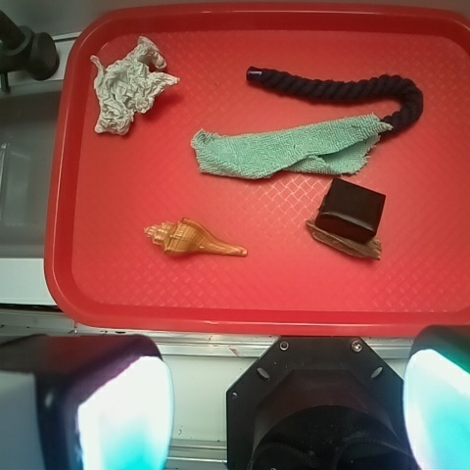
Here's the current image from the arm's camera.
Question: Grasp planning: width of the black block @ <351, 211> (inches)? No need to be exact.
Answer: 2 in

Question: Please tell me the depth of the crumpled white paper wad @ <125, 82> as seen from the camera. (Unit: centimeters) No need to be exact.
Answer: 28 cm

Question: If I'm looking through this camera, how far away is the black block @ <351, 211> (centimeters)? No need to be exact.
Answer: 26 cm

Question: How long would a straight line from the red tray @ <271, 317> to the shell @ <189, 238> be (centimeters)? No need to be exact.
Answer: 10 cm

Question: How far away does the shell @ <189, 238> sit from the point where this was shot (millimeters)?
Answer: 272 mm

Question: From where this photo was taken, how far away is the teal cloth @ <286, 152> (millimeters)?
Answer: 283 mm

